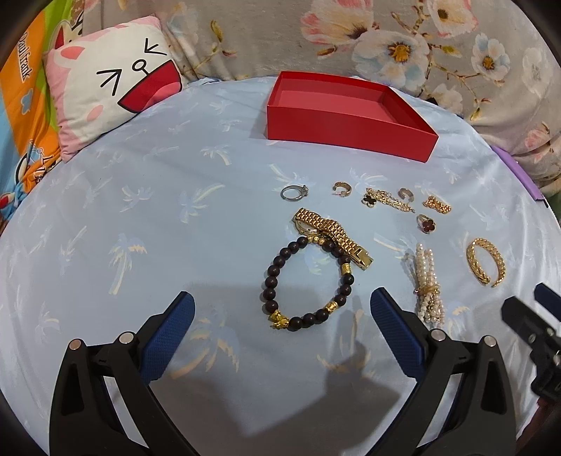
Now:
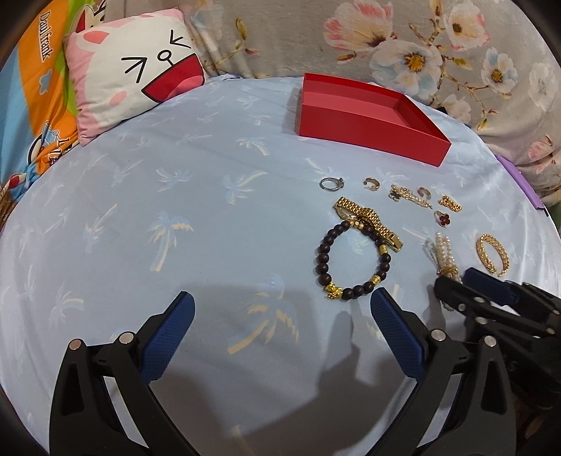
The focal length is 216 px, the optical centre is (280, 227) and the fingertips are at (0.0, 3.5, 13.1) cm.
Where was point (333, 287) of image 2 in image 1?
[278, 316]
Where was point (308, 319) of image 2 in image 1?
[250, 349]
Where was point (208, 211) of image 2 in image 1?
[162, 231]
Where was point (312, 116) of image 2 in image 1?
[281, 118]
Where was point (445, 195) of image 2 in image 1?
[431, 195]
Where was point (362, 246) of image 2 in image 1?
[321, 265]
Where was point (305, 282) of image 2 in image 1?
[250, 309]
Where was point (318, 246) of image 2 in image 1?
[268, 267]
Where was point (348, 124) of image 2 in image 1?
[322, 123]
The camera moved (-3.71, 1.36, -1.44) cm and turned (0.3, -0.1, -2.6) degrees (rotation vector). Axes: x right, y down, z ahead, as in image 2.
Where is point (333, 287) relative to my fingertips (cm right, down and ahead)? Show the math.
Match in image 1: (278, 316)
Lens distortion: small
Without the rotation = (278, 316) rotated by (-0.3, 0.1, 2.6) degrees = (274, 317)
Parallax in x = 274 - 333 = -59 px
Pixels from centre = 274 - 280 = -6 px
Depth = (focal length × move right - pixels from centre × move ahead) / parallax = (216 × (-3.71) - (-6) × (-1.44)) / (-59) = (-801.36 - 8.64) / (-59) = -810 / (-59) = 13.7 cm
Right of the camera ≈ 3.5 cm
Down from the camera ≈ 4.0 cm
Offset = (right, down, depth) - fingertips = (3.5, 4.0, 13.7) - (0.0, 3.5, 13.1) = (3.5, 0.5, 0.6) cm
Between the fingers? maybe
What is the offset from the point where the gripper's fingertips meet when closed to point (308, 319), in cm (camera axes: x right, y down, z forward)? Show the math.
Match in image 1: (250, 349)
Lens distortion: too large to triangulate
Depth by eye ≈ 12.3 cm
Right of the camera ≈ 1.7 cm
Down from the camera ≈ 5.6 cm
Offset = (right, down, depth) - fingertips = (1.7, 5.6, 12.3) - (0.0, 3.5, 13.1) = (1.7, 2.1, -0.8) cm
Between the fingers? no
